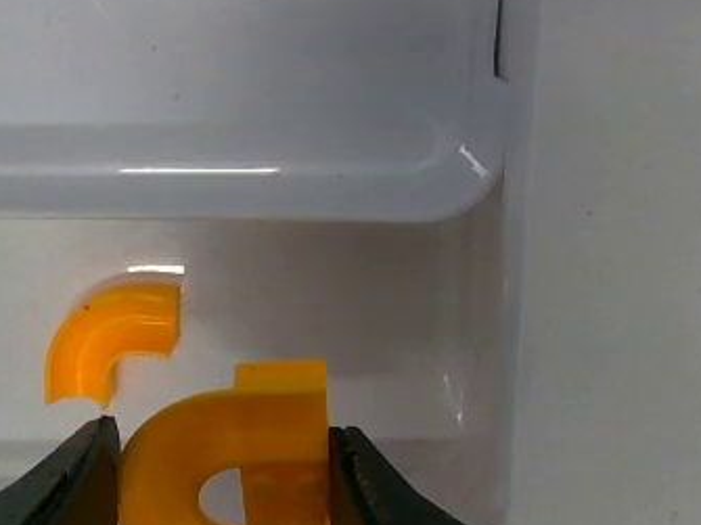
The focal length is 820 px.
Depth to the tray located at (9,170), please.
187 millimeters

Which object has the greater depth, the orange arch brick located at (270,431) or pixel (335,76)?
pixel (335,76)

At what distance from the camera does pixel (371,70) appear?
185 millimeters

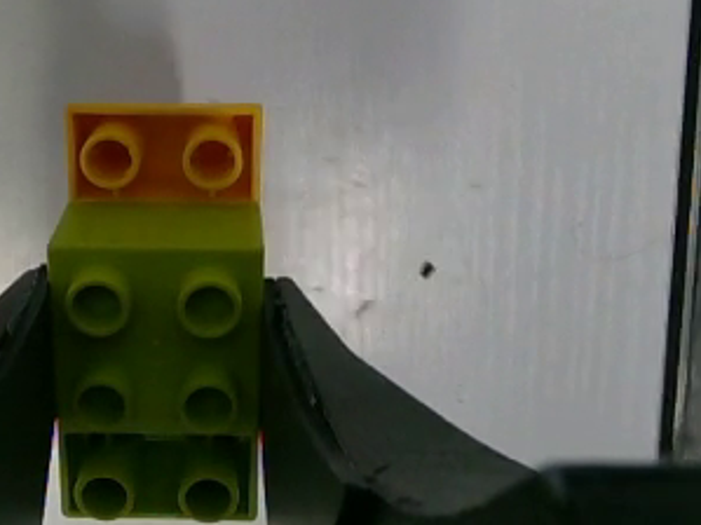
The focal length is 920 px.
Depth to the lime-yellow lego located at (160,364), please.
131 millimeters

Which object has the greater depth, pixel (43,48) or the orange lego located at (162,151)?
pixel (43,48)

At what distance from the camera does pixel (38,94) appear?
192 millimeters

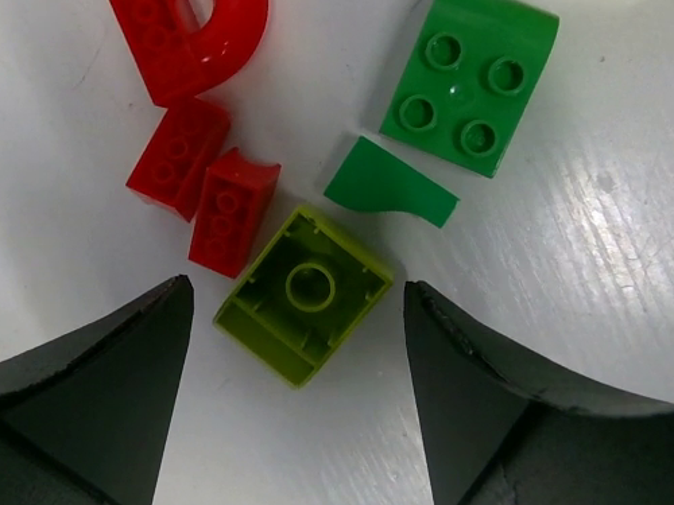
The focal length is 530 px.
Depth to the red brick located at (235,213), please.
145 millimeters

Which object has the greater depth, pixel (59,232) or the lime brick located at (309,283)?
pixel (59,232)

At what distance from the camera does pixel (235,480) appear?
175 millimeters

